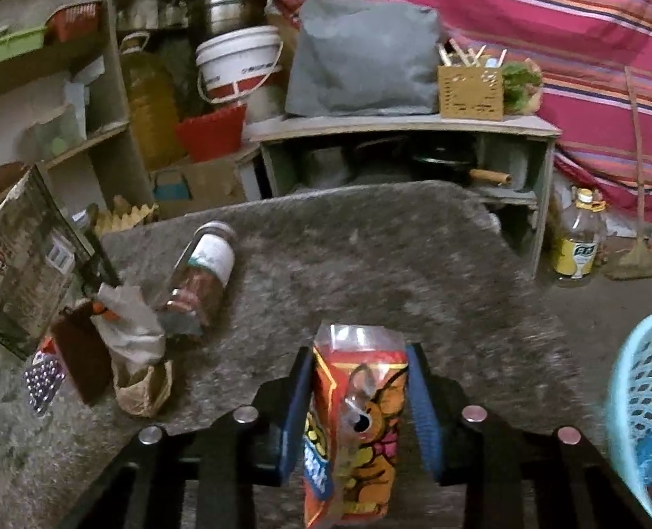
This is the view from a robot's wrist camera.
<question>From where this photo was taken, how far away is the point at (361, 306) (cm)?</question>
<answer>~27.4 cm.</answer>
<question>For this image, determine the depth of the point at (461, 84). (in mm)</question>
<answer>~618 mm.</answer>
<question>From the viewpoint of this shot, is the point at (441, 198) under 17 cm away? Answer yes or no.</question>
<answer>No.</answer>
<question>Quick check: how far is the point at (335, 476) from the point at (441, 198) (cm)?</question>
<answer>~38.0 cm.</answer>
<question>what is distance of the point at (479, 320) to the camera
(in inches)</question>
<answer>~9.0 in.</answer>
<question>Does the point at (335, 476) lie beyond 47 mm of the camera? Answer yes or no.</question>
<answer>Yes.</answer>
